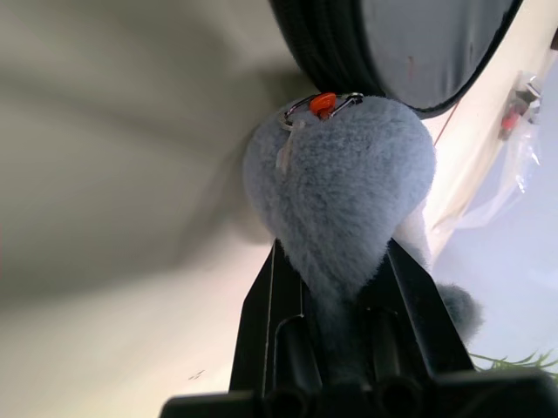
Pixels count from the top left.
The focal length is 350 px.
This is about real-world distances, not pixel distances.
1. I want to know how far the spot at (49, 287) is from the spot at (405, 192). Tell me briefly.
About 81 millimeters apart.
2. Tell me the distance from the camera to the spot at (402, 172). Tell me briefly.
67 millimeters.
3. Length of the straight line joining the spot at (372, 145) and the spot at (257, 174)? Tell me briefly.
Roughly 24 millimeters in a straight line.
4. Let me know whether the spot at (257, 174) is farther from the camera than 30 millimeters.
Yep.
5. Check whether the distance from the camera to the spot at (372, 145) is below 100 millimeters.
Yep.
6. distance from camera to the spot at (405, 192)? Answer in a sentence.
Its depth is about 67 millimeters.
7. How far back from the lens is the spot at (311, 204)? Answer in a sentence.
Its depth is about 64 millimeters.
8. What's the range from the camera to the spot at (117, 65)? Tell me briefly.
About 62 millimeters.
